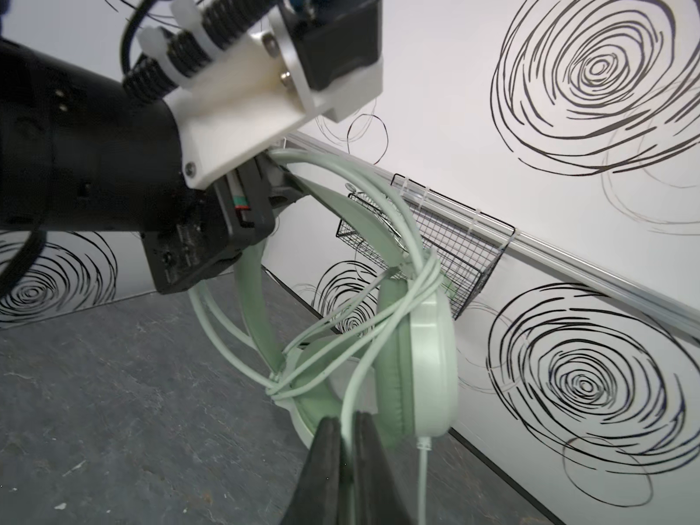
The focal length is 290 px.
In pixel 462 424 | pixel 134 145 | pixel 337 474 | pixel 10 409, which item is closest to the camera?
pixel 337 474

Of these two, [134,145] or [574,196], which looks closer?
[134,145]

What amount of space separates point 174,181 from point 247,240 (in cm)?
3.7

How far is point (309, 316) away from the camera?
0.844 m

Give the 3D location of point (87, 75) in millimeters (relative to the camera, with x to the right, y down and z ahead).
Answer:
(-92, -61, 100)

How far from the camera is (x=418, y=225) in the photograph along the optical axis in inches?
24.97

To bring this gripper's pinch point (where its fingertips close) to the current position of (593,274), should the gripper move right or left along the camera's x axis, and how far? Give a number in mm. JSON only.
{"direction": "right", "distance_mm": 389}

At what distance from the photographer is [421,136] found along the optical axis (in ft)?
2.057

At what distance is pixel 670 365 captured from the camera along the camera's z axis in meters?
0.461

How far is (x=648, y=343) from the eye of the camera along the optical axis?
47.3cm

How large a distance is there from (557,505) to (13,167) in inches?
33.71

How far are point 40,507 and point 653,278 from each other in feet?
2.939

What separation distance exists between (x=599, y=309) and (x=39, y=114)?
0.672 meters

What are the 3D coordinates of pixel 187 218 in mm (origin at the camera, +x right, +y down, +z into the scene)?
(-74, -19, 132)

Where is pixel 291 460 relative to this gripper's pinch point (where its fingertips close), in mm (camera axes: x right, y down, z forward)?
(-98, 269, 411)

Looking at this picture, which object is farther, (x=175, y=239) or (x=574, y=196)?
(x=574, y=196)

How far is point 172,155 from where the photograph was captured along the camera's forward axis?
4.66 inches

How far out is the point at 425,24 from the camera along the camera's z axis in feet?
1.901

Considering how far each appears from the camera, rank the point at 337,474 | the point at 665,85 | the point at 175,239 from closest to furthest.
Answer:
the point at 337,474, the point at 175,239, the point at 665,85

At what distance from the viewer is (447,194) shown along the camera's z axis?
2.010 ft

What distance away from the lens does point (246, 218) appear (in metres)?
0.127

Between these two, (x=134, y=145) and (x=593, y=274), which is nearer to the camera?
(x=134, y=145)

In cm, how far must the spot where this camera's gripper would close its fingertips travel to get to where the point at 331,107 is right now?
11.2

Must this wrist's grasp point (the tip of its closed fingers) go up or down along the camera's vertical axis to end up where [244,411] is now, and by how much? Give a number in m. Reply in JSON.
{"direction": "down", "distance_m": 0.212}

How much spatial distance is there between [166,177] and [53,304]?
787mm

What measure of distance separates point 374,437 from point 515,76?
2.020ft

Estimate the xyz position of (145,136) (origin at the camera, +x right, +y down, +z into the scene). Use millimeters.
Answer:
(-79, -45, 111)
